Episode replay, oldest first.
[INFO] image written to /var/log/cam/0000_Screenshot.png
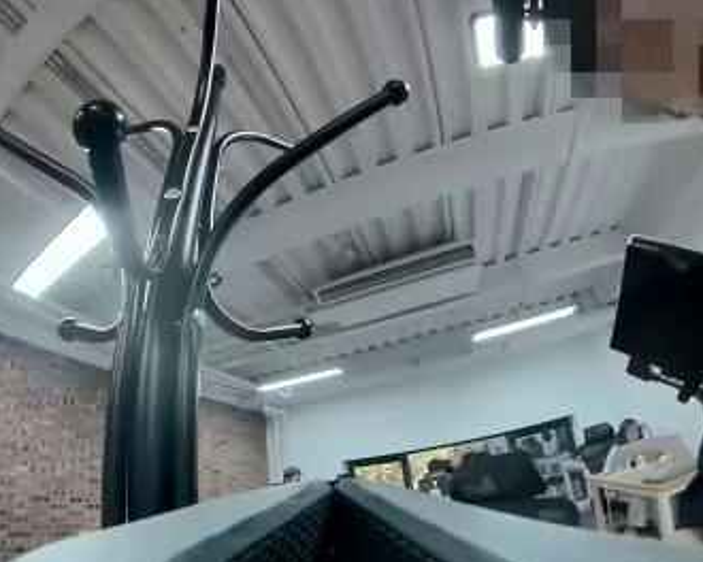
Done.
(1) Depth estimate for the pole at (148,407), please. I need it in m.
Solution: 0.16
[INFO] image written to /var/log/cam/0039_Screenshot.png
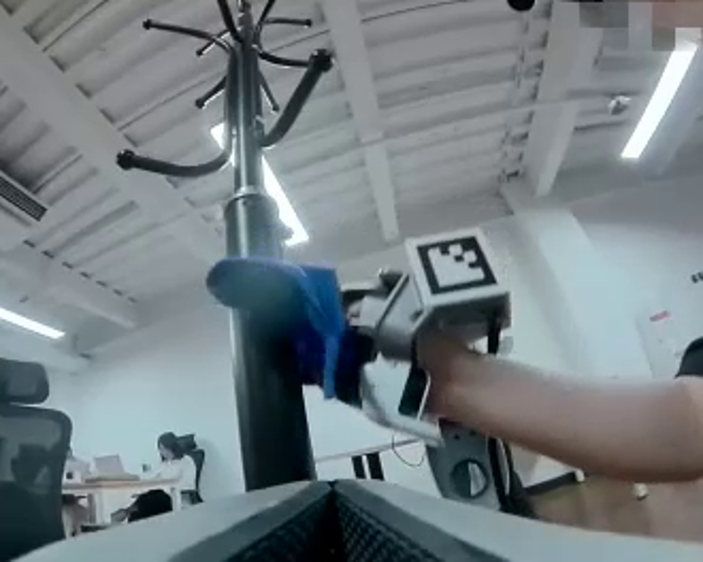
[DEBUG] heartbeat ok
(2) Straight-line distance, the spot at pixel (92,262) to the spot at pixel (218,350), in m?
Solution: 1.78
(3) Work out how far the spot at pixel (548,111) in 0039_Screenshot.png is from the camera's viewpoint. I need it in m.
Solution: 2.45
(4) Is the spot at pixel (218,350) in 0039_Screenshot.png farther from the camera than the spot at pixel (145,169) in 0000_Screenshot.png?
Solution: yes
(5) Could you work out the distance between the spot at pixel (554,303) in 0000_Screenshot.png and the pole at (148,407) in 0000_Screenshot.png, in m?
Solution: 5.18
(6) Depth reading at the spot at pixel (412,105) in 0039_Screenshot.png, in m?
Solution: 2.44
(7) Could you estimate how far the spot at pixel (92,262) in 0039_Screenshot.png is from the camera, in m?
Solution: 3.03
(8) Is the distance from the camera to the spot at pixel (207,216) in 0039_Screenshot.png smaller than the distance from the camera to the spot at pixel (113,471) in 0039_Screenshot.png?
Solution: no
